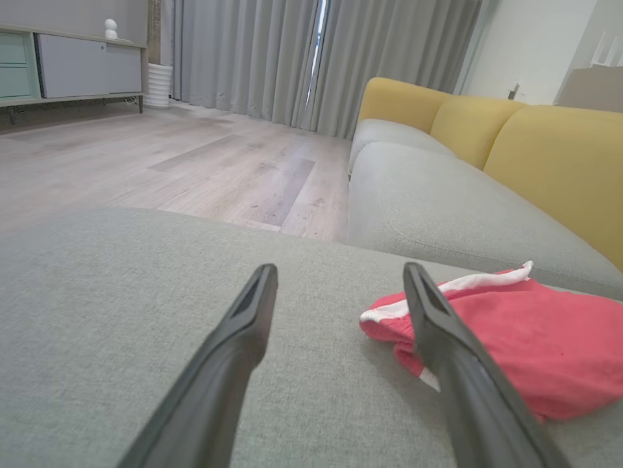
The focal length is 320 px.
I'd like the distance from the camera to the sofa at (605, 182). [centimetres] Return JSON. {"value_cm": 76.3}
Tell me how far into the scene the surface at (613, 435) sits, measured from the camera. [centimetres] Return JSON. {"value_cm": 18.8}
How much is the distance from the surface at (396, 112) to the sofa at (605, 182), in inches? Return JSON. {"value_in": 78.8}
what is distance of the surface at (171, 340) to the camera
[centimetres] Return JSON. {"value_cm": 21.9}
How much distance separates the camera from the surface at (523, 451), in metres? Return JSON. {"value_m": 0.047}
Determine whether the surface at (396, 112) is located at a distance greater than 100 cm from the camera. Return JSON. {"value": true}
